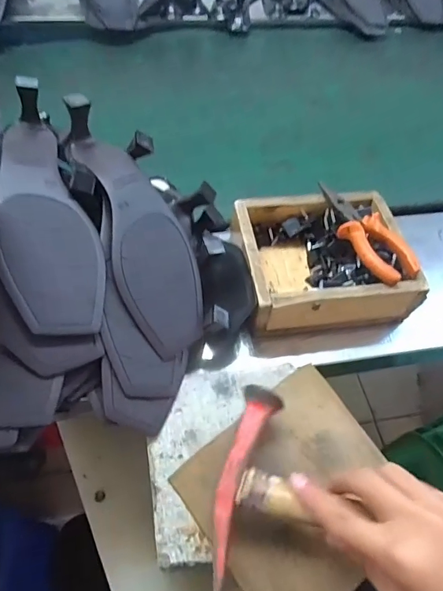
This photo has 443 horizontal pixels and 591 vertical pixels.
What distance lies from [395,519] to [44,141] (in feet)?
1.375

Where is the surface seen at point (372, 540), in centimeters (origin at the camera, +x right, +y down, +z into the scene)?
(8.8, 14.3, 24.8)

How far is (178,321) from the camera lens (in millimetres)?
395

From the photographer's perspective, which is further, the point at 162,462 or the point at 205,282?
the point at 205,282

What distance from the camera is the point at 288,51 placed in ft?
2.783

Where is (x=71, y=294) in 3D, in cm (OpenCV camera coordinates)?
(-12.0, -0.1, 34.0)

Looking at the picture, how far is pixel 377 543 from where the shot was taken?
9.67 inches

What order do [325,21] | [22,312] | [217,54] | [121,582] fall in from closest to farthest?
[22,312], [121,582], [217,54], [325,21]

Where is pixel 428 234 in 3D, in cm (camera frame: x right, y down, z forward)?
(27.6, -8.1, 56.6)

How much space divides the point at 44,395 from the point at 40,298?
7.4 centimetres

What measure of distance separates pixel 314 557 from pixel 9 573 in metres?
0.703

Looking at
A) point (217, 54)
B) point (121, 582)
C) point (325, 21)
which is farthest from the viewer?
point (325, 21)

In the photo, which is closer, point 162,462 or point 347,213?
point 162,462

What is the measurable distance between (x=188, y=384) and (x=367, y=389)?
1050 millimetres

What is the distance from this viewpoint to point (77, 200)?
0.375 m

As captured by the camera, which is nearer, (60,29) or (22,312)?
(22,312)

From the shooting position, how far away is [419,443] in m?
0.634

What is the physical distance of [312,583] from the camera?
0.313 metres

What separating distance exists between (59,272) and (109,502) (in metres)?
0.279

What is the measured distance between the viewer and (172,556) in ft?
1.037

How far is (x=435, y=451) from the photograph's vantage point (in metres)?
0.616

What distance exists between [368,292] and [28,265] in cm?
31.5

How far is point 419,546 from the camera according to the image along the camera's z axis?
0.775ft
